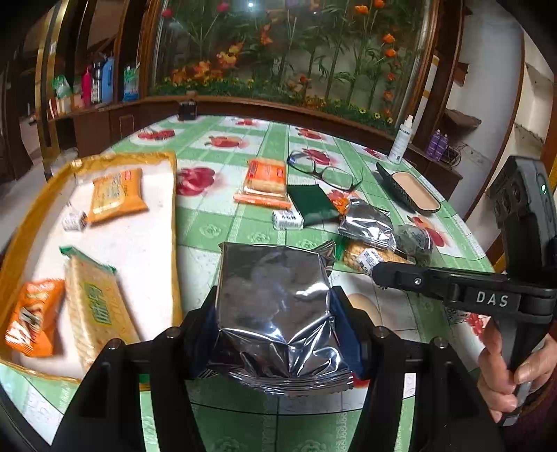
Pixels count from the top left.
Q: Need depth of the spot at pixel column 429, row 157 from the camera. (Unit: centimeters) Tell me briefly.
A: The spot at pixel column 429, row 157 sits 116.6 centimeters from the camera.
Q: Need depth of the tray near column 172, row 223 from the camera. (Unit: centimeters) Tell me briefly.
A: The tray near column 172, row 223 sits 16.5 centimeters from the camera.
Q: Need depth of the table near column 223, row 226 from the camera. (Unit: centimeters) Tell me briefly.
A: The table near column 223, row 226 sits 23.0 centimeters from the camera.
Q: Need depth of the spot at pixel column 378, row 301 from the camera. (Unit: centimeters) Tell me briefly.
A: The spot at pixel column 378, row 301 sits 18.9 centimeters from the camera.
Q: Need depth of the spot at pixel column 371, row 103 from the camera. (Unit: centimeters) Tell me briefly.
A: The spot at pixel column 371, row 103 sits 115.5 centimeters from the camera.
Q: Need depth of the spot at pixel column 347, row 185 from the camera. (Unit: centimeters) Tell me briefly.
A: The spot at pixel column 347, row 185 sits 37.3 centimeters from the camera.
